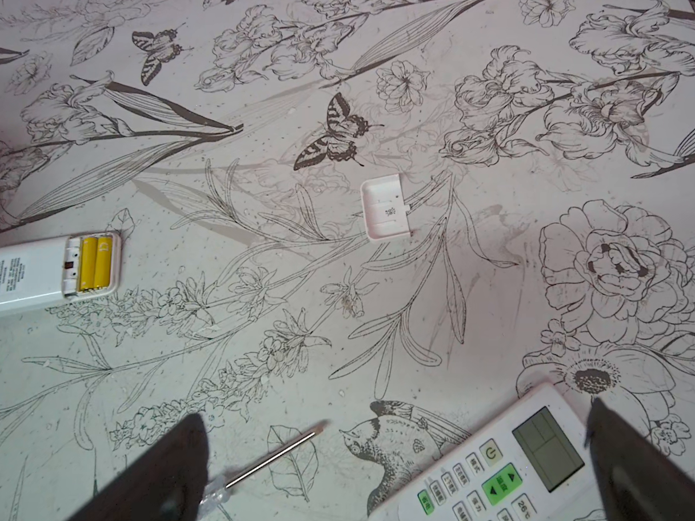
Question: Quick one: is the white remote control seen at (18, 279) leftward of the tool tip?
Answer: Yes

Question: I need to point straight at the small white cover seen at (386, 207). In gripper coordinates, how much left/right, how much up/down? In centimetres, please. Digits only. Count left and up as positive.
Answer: (0.5, -5.7)

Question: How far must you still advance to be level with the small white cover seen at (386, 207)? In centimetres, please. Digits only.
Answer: 23.7

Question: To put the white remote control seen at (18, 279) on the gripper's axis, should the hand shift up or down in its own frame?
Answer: down

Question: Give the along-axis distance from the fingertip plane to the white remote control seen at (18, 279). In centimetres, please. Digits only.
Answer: 20.9

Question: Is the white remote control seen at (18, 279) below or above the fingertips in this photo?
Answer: Above

